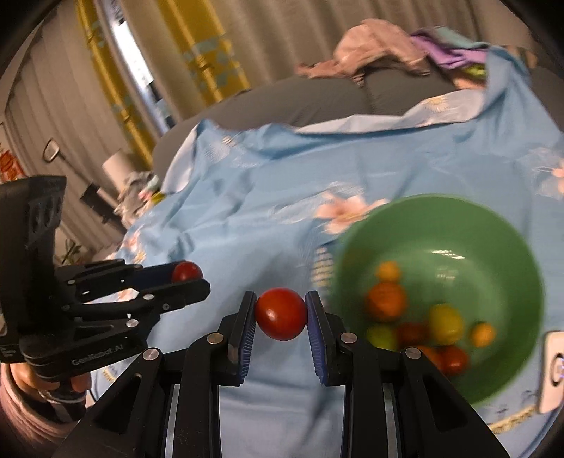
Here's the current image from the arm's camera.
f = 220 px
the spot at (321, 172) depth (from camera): 43.4 centimeters
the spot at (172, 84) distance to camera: 76.1 centimeters
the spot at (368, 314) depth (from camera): 19.0 centimeters
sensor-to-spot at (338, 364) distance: 6.8 centimeters
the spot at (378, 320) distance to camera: 17.9 centimeters
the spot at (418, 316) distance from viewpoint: 17.9 centimeters
